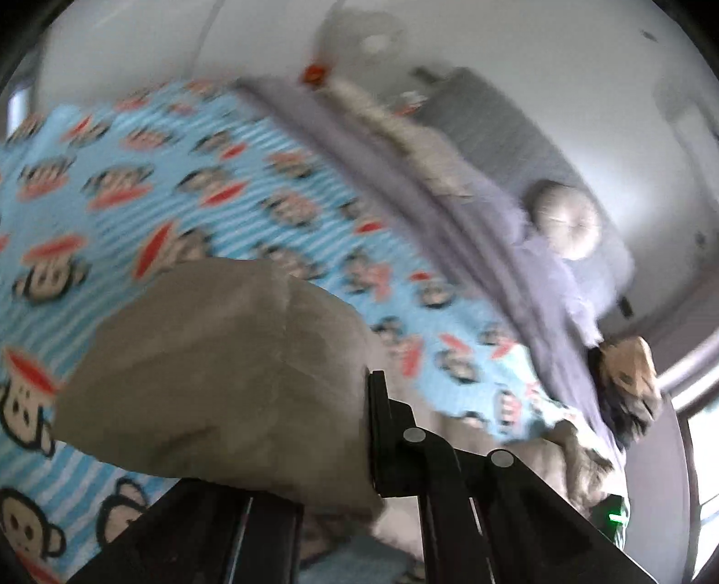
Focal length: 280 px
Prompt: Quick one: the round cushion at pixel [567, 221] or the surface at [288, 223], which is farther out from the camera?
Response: the round cushion at pixel [567, 221]

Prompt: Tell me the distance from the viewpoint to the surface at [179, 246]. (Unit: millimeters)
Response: about 206 millimeters

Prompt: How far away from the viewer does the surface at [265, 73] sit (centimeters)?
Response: about 48 centimeters

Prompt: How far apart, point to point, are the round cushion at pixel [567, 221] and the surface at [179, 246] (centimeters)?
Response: about 153 centimeters

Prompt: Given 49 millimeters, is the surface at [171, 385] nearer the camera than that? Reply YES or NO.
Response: NO

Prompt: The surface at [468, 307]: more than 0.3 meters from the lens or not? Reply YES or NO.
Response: YES

